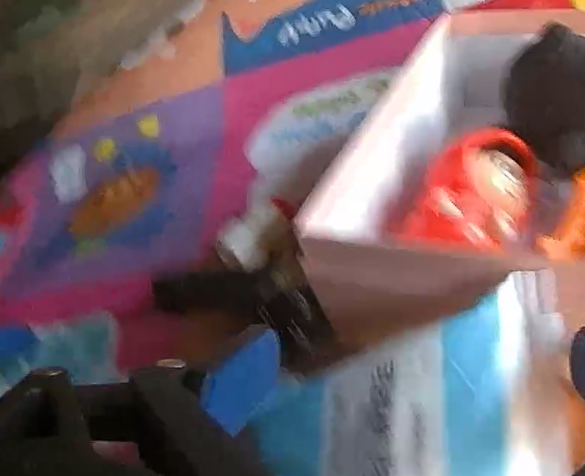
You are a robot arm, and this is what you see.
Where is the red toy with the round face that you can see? In the white box
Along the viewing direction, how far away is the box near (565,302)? ~14.8 centimeters.
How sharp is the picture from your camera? Blurry, as if from motion
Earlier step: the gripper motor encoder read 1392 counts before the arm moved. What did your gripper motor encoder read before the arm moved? It read 1392 counts.
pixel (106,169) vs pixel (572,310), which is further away Pixel (106,169).
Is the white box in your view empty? No, there are several things inside it.
